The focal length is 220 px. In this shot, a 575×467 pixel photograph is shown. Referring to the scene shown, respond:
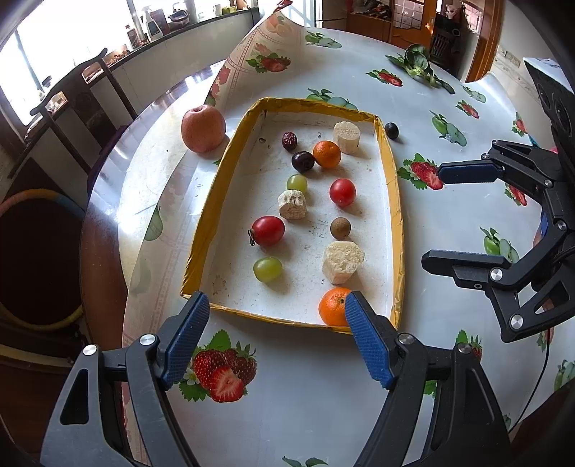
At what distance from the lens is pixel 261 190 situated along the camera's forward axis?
0.263 metres

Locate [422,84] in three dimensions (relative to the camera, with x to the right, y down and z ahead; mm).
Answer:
(358, -369, 359)

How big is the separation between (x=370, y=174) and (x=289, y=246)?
0.147 metres

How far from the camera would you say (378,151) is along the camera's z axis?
0.280 m

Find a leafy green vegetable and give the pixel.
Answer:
[417, 59]

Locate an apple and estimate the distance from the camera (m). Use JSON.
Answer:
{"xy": [203, 128], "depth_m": 0.270}

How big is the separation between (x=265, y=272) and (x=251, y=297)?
0.030 meters

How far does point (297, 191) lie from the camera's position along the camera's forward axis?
0.225 meters

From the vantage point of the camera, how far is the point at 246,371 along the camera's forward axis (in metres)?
0.180

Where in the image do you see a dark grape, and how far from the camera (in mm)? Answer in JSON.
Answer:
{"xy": [391, 130], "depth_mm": 289}

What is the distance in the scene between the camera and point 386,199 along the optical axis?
9.50 inches

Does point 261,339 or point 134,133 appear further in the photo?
point 134,133

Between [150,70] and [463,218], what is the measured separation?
1.426 metres

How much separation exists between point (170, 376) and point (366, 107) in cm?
43.1

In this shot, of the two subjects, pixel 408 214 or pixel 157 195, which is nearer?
pixel 408 214

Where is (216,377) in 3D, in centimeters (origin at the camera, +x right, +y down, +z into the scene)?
(-5.8, 13.6, 17.7)

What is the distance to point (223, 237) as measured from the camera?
0.774 ft

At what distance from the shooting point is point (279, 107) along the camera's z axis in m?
0.294

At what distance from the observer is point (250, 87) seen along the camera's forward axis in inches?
13.88

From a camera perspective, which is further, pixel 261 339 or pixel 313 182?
pixel 313 182
